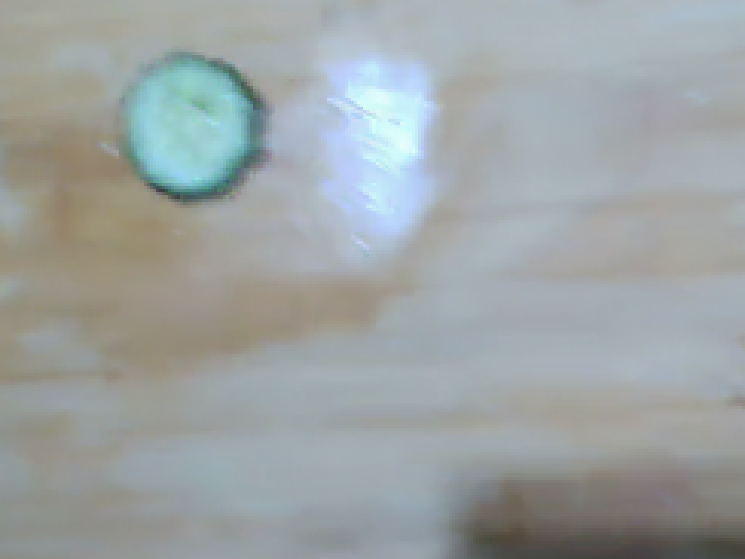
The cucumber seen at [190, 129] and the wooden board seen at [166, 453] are 97mm apart.
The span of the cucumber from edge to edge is 40mm.
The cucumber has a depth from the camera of 393mm.
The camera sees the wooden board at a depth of 422mm.
